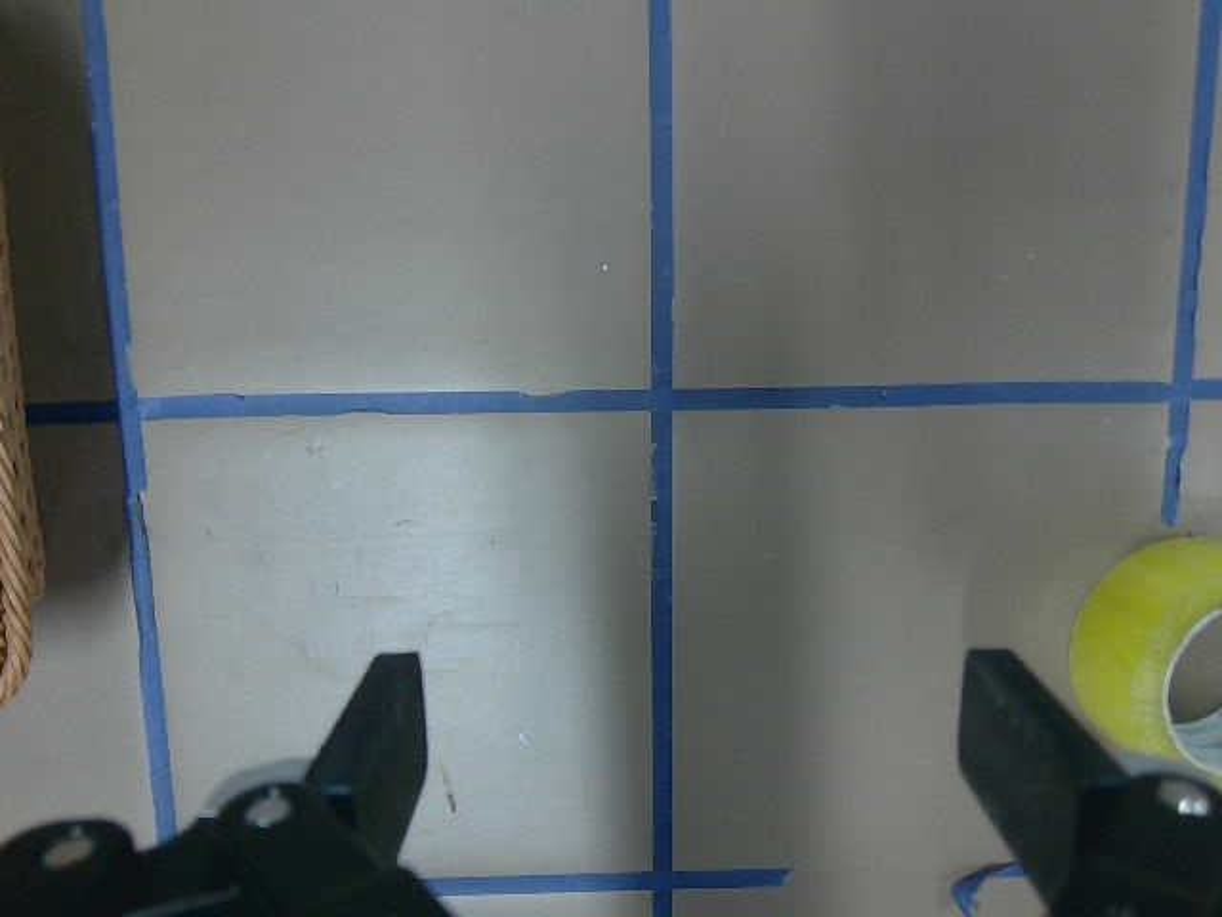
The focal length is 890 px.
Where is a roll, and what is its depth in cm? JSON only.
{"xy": [1156, 652], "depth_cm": 37.9}
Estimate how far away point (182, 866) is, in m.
0.10
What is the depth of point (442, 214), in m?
0.39
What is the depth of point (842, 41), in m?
0.38
